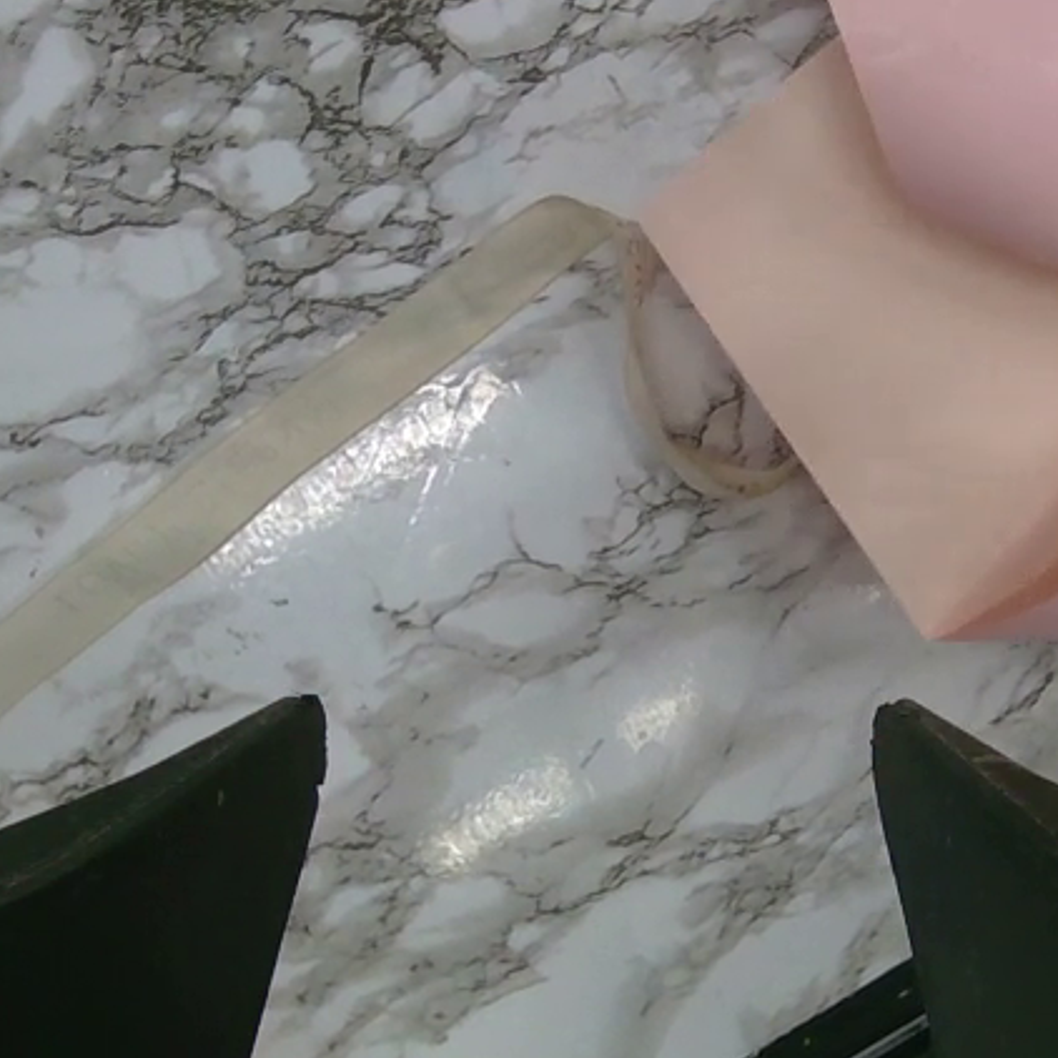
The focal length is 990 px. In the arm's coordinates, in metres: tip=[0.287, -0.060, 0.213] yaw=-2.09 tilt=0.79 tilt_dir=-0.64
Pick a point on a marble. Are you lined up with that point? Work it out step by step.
Marble: at (119, 201)
Where the gripper would land if lowered straight down: (555, 601)
Offset right in the picture ≈ -0.138 m
Offset up in the picture ≈ 0.131 m
Picture right, in the arm's axes = (cos(yaw), sin(yaw)) = (cos(-2.09), sin(-2.09)) = (-0.496, -0.868)
Picture up, in the arm's axes = (-sin(yaw), cos(yaw)) = (0.868, -0.496)
Move = offset right × picture right + offset up × picture up = -0.138 × (-0.496, -0.868) + 0.131 × (0.868, -0.496) = (0.182, 0.055) m
Target = tip + move = (0.287, -0.060) + (0.182, 0.055) = (0.469, -0.005) m
Distance to move = √(0.182² + 0.055²) = 0.190 m
Lined up (within 0.02 m)? 0.190 ≥ 0.02, so no
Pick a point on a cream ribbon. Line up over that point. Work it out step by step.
Cream ribbon: at (470, 297)
Where the gripper would land if lowered straight down: (555, 601)
Offset right in the picture ≈ -0.027 m
Offset up in the picture ≈ 0.102 m
Picture right, in the arm's axes = (cos(yaw), sin(yaw)) = (cos(-2.09), sin(-2.09)) = (-0.496, -0.868)
Picture up, in the arm's axes = (-sin(yaw), cos(yaw)) = (0.868, -0.496)
Move = offset right × picture right + offset up × picture up = -0.027 × (-0.496, -0.868) + 0.102 × (0.868, -0.496) = (0.102, -0.027) m
Target = tip + move = (0.287, -0.060) + (0.102, -0.027) = (0.389, -0.087) m
Distance to move = √(0.102² + (-0.027)²) = 0.106 m
Lined up before moving (within 0.02 m)? 0.106 ≥ 0.02, so no
